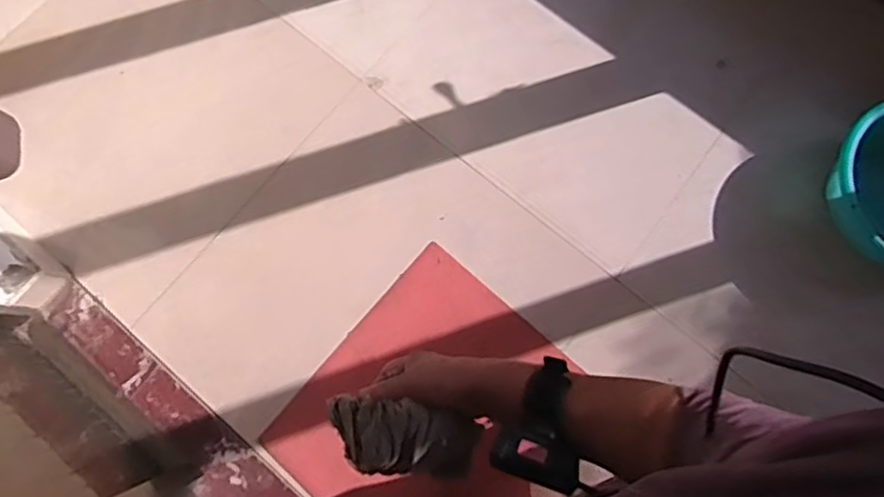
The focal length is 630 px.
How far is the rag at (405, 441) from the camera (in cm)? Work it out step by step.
Edges: (329, 420), (482, 428)
Physical size ~ 14.4 cm
Size in pixels = sqrt((482 - 329)**2 + (428 - 420)**2) = 153 px
Depth = focal length * physical size / size in pixels = 630 * 14.4 / 153 = 59.3 cm
